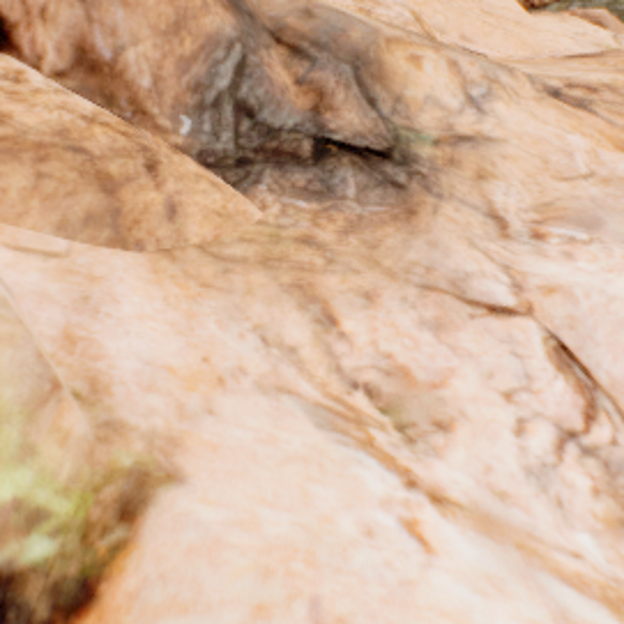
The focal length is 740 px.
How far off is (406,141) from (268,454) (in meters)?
6.42

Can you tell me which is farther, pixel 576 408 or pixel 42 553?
pixel 576 408

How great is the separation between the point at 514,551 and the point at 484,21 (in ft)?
79.1

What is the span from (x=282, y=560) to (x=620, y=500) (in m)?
3.08

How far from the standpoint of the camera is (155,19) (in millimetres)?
9645

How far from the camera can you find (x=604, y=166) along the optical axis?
1145 centimetres

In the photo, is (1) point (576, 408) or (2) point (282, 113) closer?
(1) point (576, 408)

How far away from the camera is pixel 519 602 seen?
16.6ft

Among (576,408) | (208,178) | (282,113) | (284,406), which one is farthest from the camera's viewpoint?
(282,113)

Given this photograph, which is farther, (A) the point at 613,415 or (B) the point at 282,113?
(B) the point at 282,113

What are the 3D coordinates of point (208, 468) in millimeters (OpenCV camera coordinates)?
(-708, 1018, 5365)

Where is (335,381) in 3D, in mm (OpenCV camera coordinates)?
(213, 572, 6963)

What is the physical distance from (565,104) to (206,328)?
356 inches

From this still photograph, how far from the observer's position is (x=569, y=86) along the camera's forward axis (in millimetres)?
13760

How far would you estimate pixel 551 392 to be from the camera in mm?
7139

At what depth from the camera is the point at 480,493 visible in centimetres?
606

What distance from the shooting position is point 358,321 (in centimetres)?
768

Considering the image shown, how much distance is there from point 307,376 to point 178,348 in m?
1.18

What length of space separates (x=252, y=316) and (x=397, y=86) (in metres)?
5.60

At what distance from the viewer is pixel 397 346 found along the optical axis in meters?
7.43

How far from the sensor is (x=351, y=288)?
26.6 feet

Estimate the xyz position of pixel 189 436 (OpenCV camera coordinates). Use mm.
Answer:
(-881, 845, 5619)

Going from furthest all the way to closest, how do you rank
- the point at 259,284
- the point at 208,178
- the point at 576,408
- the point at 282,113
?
1. the point at 282,113
2. the point at 208,178
3. the point at 259,284
4. the point at 576,408
